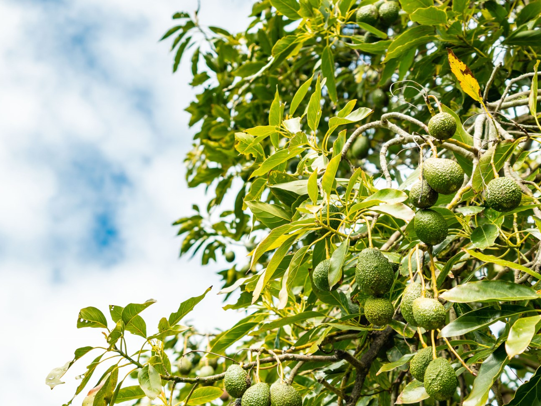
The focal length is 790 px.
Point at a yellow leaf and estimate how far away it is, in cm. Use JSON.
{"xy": [465, 76], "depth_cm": 147.6}
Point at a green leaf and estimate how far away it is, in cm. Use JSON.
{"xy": [489, 292], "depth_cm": 133.1}
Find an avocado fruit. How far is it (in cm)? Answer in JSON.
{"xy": [374, 272], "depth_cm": 137.3}
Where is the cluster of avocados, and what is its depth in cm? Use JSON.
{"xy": [259, 402], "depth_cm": 140.8}
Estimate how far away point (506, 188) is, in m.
1.35
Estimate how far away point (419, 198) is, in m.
1.35
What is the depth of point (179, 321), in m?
1.53
